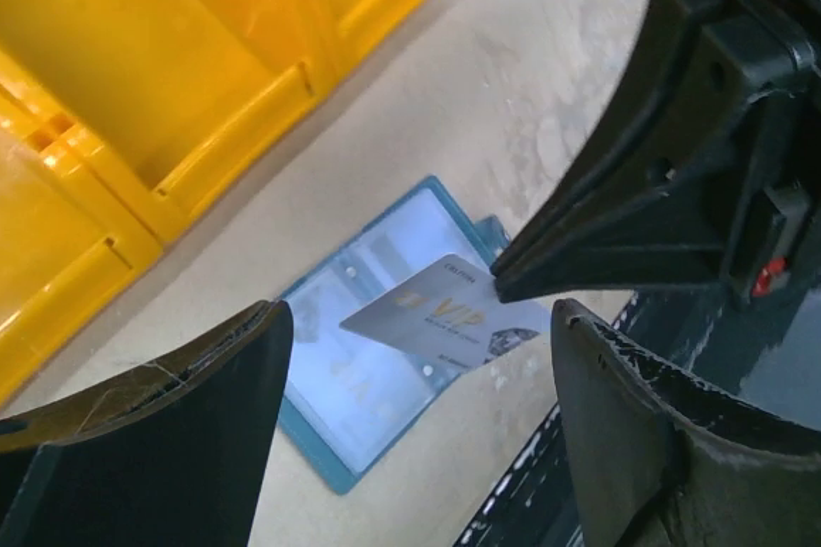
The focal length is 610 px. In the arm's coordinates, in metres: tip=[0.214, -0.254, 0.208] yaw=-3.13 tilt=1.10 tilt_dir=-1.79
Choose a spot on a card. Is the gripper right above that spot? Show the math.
Card: pixel (438, 319)
Spot straight below the gripper: (285, 334)
Offset right in the picture: about 0.037 m
Offset up in the picture: about 0.004 m
Picture right, in the arm's axes = (cos(yaw), sin(yaw)) = (cos(-3.13), sin(-3.13)) = (-1.000, -0.012)
Picture up, in the arm's axes = (-sin(yaw), cos(yaw)) = (0.012, -1.000)
Move = offset right * picture right + offset up * picture up = 0.037 * (-1.000, -0.012) + 0.004 * (0.012, -1.000) = (-0.037, -0.004) m
New position = tip + move = (0.214, -0.254) + (-0.037, -0.004) = (0.177, -0.258) m
Distance to move = sqrt((-0.037)^2 + (-0.004)^2) = 0.037 m
Lined up (within 0.02 m)? 0.037 >= 0.02, so no
